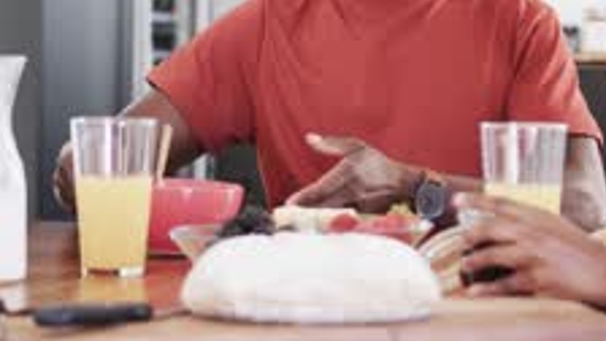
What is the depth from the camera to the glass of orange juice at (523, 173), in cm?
173.6
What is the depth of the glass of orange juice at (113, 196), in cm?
171.7
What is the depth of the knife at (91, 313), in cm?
128.7
